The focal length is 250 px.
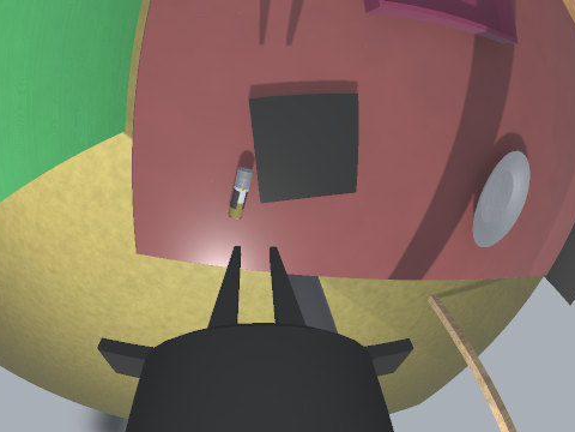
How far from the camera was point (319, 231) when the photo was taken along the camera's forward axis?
283 mm

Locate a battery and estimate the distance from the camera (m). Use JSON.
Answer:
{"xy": [240, 192], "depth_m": 0.230}

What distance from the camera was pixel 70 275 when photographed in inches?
41.93

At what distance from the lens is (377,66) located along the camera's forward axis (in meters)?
0.205

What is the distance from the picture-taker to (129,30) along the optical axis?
22.88 inches

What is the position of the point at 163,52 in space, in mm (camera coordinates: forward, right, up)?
(167, -103, 144)

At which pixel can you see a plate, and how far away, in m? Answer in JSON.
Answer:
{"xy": [501, 199], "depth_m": 0.316}

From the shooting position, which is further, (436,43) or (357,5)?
(436,43)

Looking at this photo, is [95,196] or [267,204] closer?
[267,204]

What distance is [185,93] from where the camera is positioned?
189mm

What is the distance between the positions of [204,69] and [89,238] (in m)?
1.246

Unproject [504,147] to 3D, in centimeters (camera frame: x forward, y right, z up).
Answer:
(27.4, 33.6, 10.2)

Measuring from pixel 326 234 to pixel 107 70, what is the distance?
2.619 feet

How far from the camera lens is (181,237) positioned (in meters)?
0.257

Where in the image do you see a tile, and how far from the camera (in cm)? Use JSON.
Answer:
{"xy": [306, 145], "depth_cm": 22.3}

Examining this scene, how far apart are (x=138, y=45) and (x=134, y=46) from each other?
15 mm

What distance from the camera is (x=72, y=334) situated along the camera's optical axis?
4.357 feet

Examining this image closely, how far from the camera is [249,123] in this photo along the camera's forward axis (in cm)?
21.4

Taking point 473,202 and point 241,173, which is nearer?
point 241,173

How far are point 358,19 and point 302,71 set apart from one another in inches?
3.16
